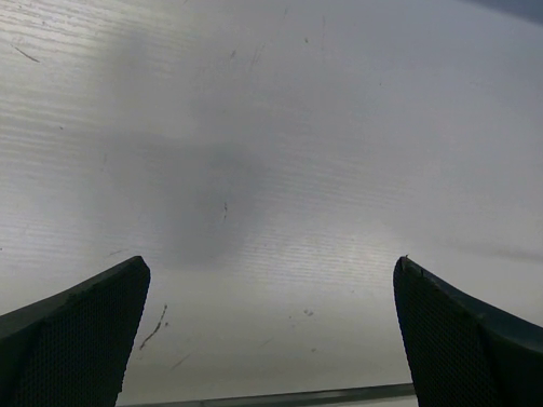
[request] What distance separates the spot at pixel <59, 64> from the table @ <272, 266>? I need it in cm.
[reply] 19.4 cm
[request] Estimate the distance that separates the spot at pixel <384, 203> and the spot at pixel <527, 89>. I need it in cm.
[reply] 16.0 cm
[request] Work out how far the table @ <272, 266> is from the camera's viewpoint. I need it in cm.
[reply] 32.7 cm
[request] In terms of depth, which comes first from the camera: the spot at pixel <533, 171> or the spot at pixel <59, 64>?
[reply] The spot at pixel <59, 64>
